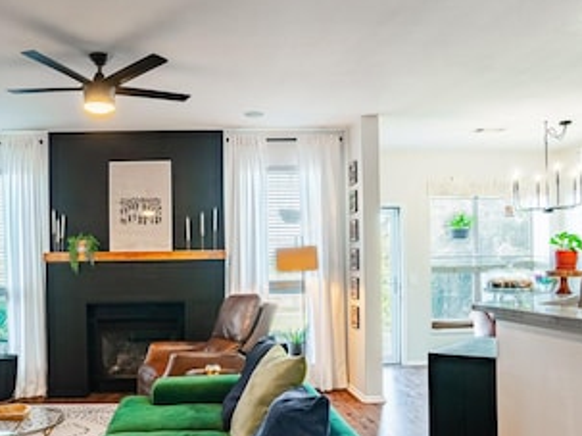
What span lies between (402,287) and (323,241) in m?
2.01

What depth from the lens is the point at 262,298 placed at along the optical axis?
566cm

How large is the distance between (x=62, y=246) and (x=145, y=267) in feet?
2.88

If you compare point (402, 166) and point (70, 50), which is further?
point (402, 166)

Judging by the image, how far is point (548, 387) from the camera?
2.78 meters

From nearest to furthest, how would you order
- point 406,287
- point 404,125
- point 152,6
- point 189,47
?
point 152,6 < point 189,47 < point 404,125 < point 406,287

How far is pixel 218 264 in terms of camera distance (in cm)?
562

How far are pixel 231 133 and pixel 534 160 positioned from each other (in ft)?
14.3

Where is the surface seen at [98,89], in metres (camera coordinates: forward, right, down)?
(3.35, -1.20, -0.80)

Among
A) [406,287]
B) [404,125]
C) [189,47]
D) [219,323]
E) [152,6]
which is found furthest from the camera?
[406,287]

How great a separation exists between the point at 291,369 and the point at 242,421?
0.34 m

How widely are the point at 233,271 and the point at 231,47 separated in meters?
2.62

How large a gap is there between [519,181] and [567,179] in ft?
1.11

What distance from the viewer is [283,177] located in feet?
19.4

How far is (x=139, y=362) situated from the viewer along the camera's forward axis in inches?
218

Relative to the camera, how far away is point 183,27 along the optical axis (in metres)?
3.25

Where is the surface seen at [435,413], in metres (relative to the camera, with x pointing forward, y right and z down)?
(3.64, 0.90, 1.27)

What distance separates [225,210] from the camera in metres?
5.70

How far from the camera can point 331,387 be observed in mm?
5752

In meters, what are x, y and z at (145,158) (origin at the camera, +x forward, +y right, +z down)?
(5.60, -1.53, -0.61)

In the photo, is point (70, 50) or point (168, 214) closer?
point (70, 50)

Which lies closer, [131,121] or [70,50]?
[70,50]

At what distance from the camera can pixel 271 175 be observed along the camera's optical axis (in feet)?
19.4
